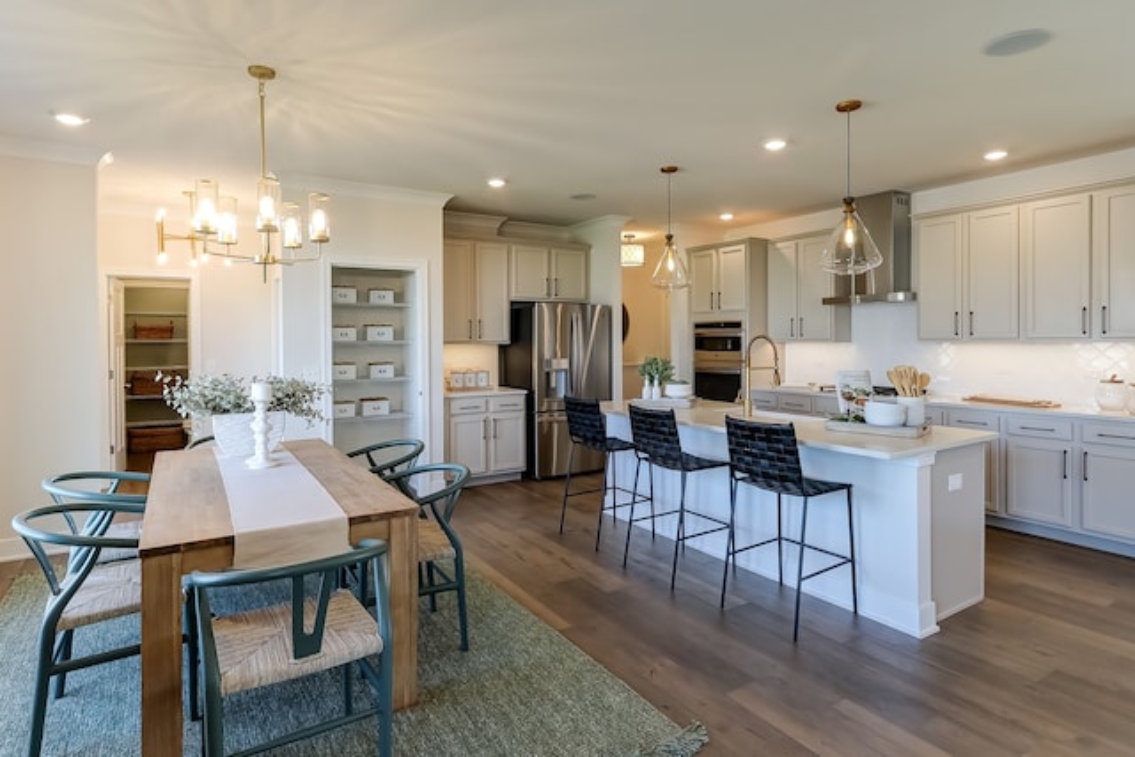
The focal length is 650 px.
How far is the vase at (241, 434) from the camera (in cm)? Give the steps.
Edge pixels: (212, 435), (283, 433)
True span ≈ 34.1 cm
Span in the image = √((283 - 212)² + (435 - 433)²) = 71 px
Depth = focal length · true span / span in the image = 650 · 34.1 / 71 = 312.2 cm
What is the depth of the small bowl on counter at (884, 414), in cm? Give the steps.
Edge pixels: (863, 412), (906, 412)
True span ≈ 22.0 cm
Span in the image = 906 - 863 = 43 px
Depth = focal length · true span / span in the image = 650 · 22.0 / 43 = 332.6 cm
